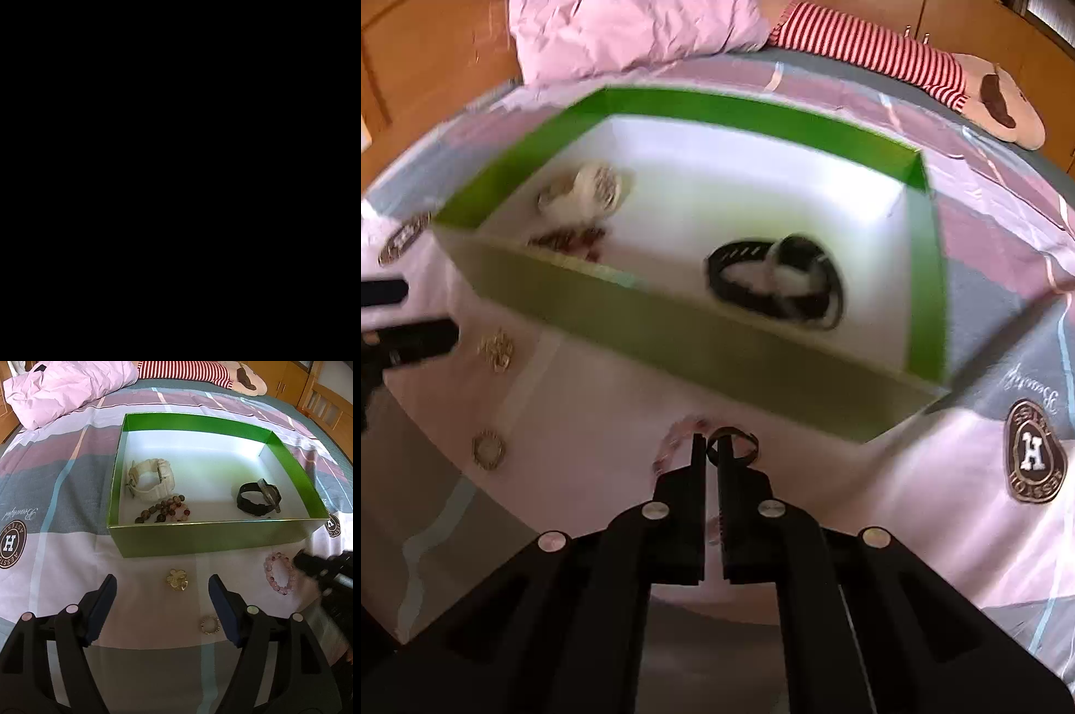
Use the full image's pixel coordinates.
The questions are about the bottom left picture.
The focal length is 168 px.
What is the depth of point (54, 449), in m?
0.28
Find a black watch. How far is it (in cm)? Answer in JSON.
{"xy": [259, 496], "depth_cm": 23.7}
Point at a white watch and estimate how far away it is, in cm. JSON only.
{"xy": [150, 480], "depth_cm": 23.6}
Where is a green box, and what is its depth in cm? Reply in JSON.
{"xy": [216, 538], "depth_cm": 15.2}
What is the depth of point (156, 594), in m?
0.17
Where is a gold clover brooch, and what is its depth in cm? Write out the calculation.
Position in the image: (177, 579)
Opposite edges: (166, 580), (187, 580)
Span in the image = 187 − 166 = 21 px
Real span ≈ 2.3 cm
Depth = focal length × real span ÷ span in the image = 168 × 2.3 ÷ 21 = 18.4 cm
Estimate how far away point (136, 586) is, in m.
0.17
